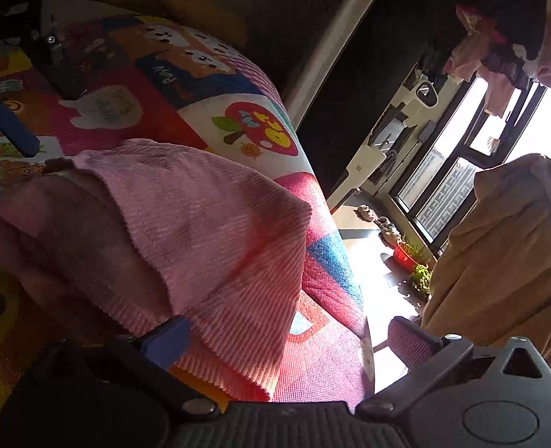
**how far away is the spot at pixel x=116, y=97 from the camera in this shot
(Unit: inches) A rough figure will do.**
The z-distance from the camera to the spot at pixel x=116, y=97 is 17 inches.

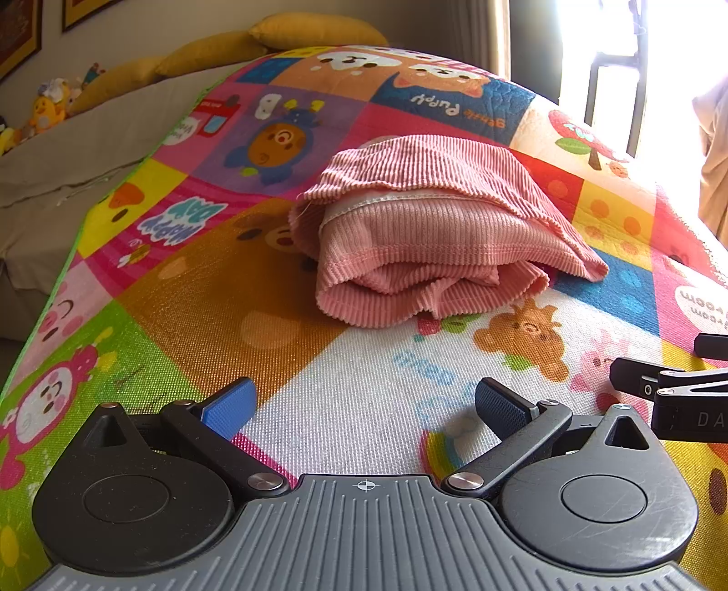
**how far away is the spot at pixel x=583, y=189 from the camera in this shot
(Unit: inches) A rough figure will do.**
The z-distance from the camera to the spot at pixel x=583, y=189 is 12 inches.

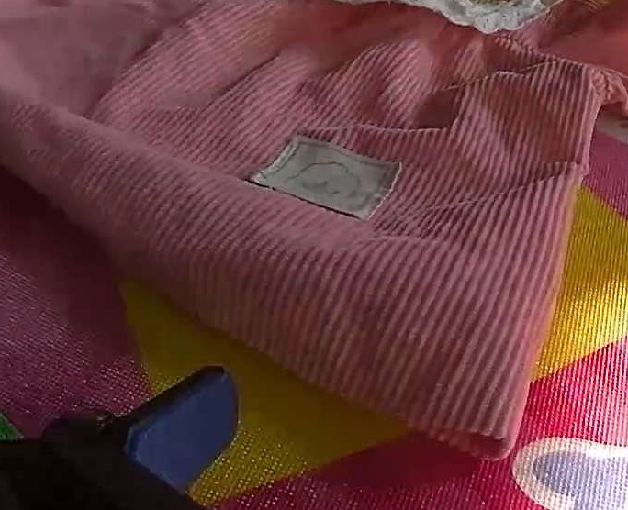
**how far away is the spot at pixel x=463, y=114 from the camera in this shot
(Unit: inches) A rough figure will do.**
The z-distance from the camera to the spot at pixel x=463, y=114 is 12 inches.

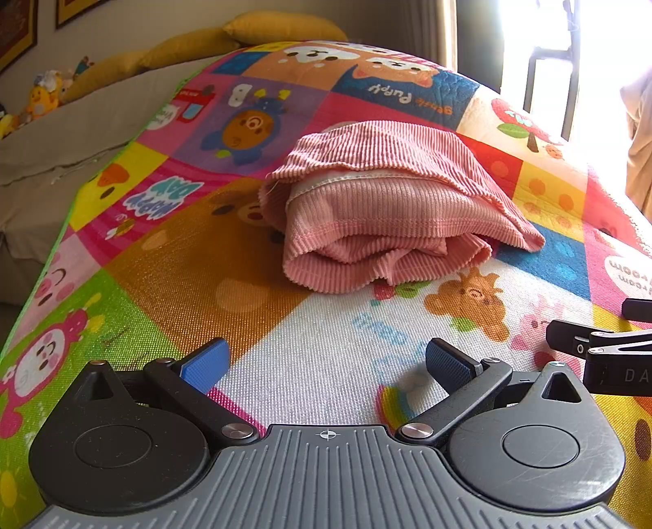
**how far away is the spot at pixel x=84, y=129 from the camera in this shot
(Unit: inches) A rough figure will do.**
The z-distance from the camera to the spot at pixel x=84, y=129 is 35 inches.

